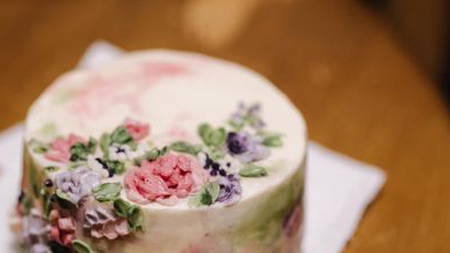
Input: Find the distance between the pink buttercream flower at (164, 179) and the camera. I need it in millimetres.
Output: 689 mm
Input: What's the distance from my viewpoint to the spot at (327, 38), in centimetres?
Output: 97.3 cm
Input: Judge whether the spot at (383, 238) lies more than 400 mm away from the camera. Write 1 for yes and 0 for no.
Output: 1
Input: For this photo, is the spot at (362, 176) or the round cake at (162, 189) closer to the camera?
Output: The round cake at (162, 189)
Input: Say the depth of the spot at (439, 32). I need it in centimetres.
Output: 89.3 cm
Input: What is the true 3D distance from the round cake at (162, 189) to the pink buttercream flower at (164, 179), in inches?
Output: 0.3 in
